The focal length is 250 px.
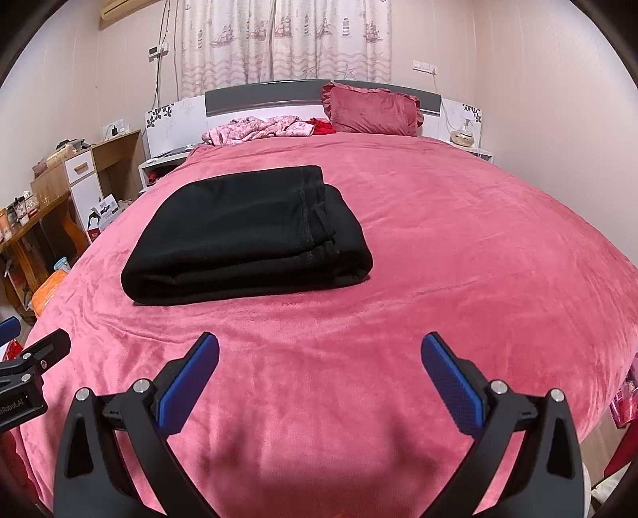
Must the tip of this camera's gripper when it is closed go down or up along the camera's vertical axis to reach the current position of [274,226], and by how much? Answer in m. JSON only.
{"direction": "up", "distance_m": 0.082}

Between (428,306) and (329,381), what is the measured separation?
13.4cm

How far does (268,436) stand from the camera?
151 millimetres

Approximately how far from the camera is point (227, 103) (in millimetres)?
1396

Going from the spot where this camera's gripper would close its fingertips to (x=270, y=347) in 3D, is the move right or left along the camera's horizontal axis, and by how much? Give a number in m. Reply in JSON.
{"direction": "left", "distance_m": 0.046}

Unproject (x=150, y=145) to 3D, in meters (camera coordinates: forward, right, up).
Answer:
(1.439, -1.339, 0.973)

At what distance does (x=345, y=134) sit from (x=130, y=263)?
1.426 meters

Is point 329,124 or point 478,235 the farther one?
point 329,124

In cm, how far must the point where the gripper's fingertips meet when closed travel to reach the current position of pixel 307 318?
11.1

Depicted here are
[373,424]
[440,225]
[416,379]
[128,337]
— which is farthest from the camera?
[440,225]

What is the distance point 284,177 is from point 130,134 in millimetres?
2042

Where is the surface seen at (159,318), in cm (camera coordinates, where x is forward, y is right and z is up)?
(23.5, -18.3, -5.9)

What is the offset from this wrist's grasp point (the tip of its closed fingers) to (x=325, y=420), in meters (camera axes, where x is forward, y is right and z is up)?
(0.033, 0.005, -0.081)

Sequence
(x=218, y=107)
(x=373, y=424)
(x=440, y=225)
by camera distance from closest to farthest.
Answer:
1. (x=373, y=424)
2. (x=440, y=225)
3. (x=218, y=107)

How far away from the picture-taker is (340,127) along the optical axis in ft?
4.897

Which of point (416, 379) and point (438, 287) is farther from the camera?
point (438, 287)

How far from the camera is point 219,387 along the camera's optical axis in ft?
0.595

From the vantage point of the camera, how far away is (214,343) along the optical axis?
0.107 m

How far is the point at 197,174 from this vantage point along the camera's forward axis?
695 millimetres

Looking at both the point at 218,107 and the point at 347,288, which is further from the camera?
the point at 218,107

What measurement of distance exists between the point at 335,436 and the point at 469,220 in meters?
0.437

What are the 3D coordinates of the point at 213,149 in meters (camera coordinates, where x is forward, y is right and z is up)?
(1.141, -0.576, 0.646)

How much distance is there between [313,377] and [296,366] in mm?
19

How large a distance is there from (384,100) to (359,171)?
1279 millimetres

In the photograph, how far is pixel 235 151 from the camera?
3.216 ft

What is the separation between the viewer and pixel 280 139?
1187mm

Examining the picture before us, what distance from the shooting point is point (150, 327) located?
224 millimetres
